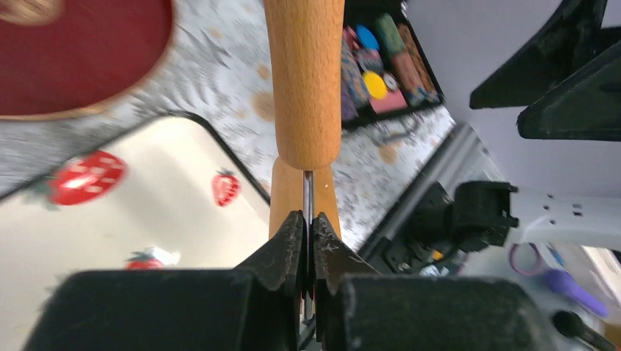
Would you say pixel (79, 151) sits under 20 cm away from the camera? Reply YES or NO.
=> NO
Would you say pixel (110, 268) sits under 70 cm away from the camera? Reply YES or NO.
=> YES
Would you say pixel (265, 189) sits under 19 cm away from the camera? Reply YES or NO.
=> NO
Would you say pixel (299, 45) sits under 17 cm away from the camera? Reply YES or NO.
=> YES
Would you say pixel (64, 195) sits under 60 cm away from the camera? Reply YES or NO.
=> YES
